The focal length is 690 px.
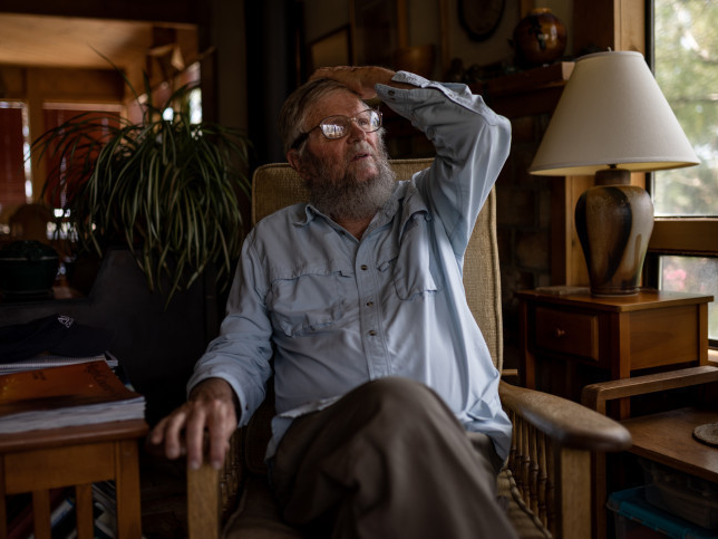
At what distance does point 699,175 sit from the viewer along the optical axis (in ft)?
6.67

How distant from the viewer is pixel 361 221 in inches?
67.9

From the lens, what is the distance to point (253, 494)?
1.41m

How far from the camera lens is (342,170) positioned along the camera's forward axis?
1708 mm

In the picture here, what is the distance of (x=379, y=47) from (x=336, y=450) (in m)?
2.71

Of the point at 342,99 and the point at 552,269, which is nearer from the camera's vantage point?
the point at 342,99

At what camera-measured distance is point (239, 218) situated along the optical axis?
235 centimetres

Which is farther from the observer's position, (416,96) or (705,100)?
(705,100)

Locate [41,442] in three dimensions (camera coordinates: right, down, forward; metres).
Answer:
(-0.48, 0.26, 1.06)

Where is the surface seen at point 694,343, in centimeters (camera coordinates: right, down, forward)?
(92, 20, 189)

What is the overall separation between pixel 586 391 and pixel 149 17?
5346 millimetres

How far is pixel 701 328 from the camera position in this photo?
1.88 m

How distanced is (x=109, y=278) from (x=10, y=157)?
770 cm

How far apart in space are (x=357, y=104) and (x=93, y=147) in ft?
3.74

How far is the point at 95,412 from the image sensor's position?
1.12 metres

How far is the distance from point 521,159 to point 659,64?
52cm

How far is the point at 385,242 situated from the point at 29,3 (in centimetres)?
551

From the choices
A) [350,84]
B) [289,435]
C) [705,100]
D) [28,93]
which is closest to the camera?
[289,435]

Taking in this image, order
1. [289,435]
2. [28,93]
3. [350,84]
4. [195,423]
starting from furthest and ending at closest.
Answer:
[28,93], [350,84], [289,435], [195,423]

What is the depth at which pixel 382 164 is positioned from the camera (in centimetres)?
169

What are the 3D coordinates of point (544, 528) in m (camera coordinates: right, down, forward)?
(0.33, 0.46, 1.23)

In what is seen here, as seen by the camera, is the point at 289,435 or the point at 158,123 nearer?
the point at 289,435

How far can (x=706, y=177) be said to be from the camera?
2011 millimetres
